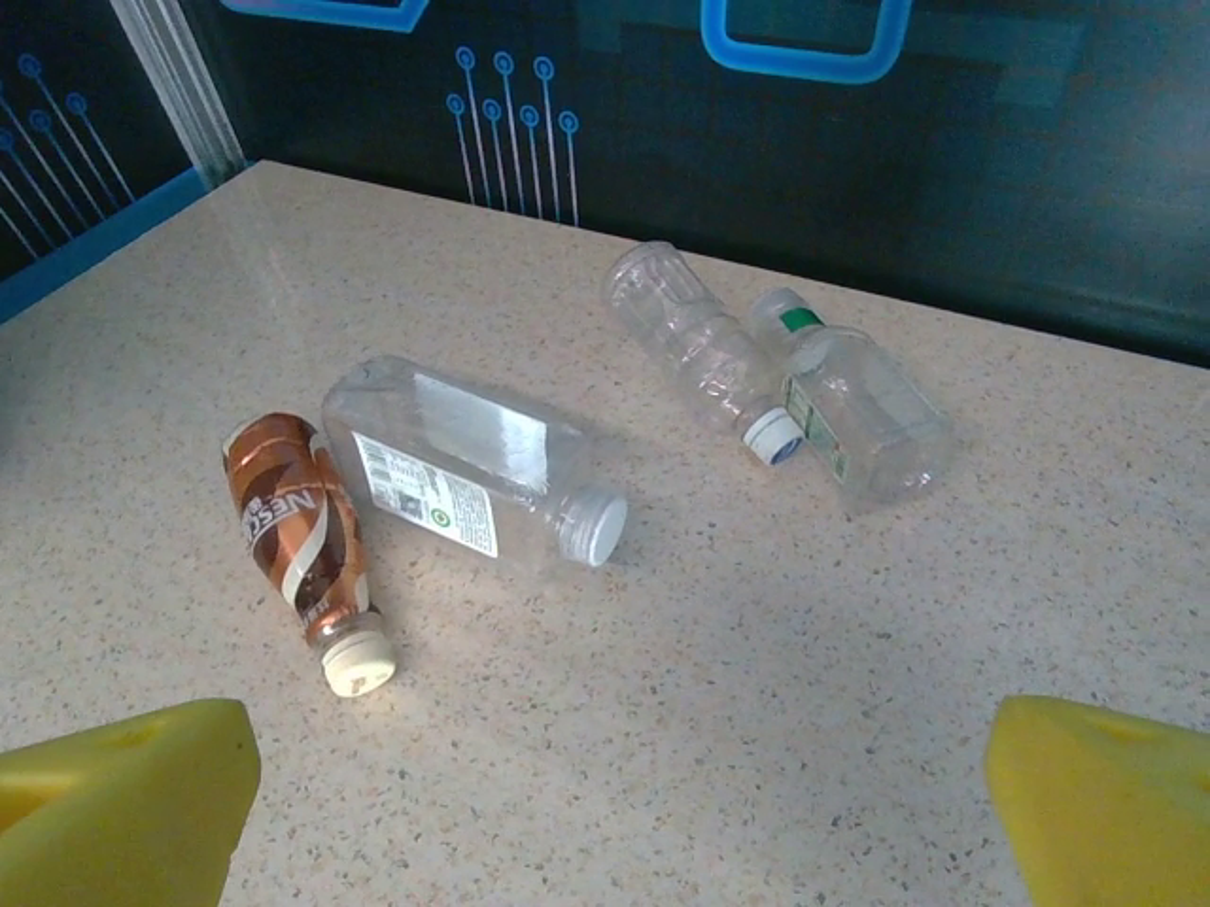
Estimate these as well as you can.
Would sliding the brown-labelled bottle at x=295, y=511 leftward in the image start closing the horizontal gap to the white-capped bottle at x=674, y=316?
no
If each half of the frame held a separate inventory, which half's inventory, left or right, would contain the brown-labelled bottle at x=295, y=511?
left
